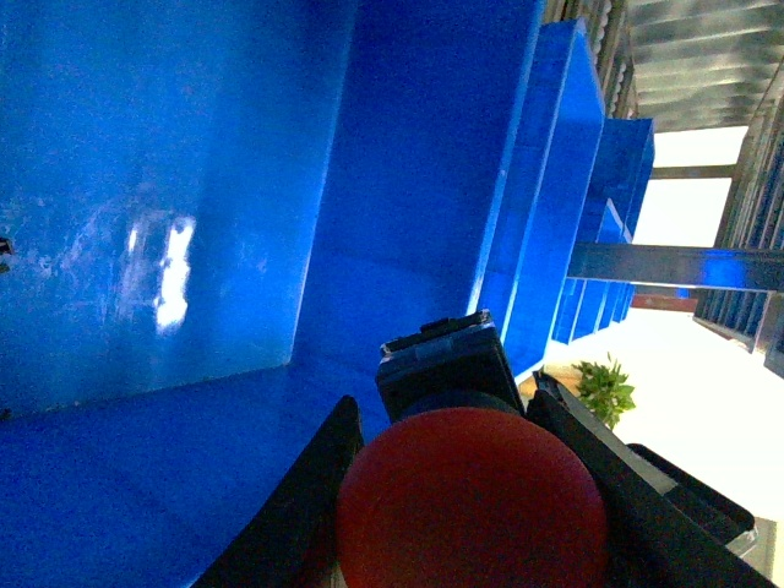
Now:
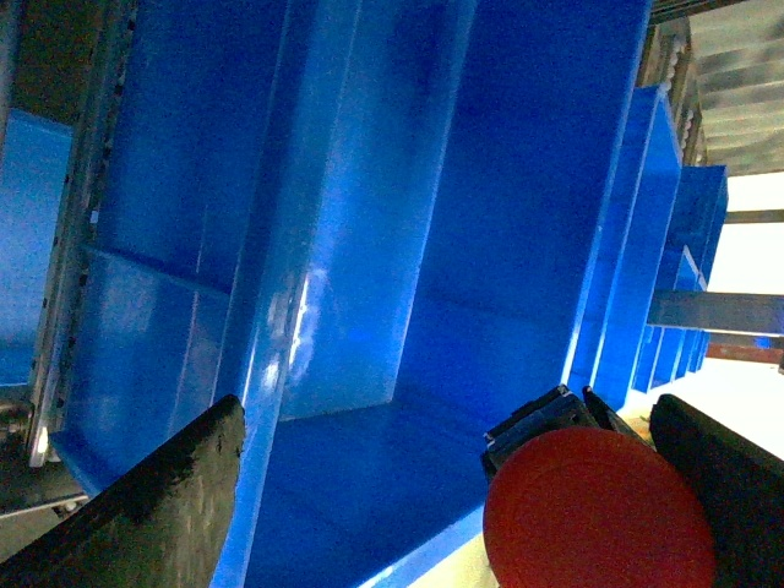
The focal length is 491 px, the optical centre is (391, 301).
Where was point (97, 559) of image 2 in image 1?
on the gripper
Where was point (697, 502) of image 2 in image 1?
on the gripper
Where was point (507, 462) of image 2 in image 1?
on the gripper
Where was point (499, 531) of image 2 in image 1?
on the gripper
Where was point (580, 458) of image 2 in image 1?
on the gripper
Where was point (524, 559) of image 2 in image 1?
on the gripper
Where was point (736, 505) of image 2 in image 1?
on the gripper
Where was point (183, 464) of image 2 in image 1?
on the gripper
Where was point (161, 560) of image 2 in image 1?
on the gripper
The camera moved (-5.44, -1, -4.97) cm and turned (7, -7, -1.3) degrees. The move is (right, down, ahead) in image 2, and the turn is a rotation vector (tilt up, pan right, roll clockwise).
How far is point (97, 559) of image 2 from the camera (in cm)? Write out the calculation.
In image 1: it moves with the camera, so can't triangulate
Estimated depth ≈ 5.8 cm
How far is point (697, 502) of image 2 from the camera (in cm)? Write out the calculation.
In image 1: it moves with the camera, so can't triangulate
Estimated depth ≈ 7.6 cm
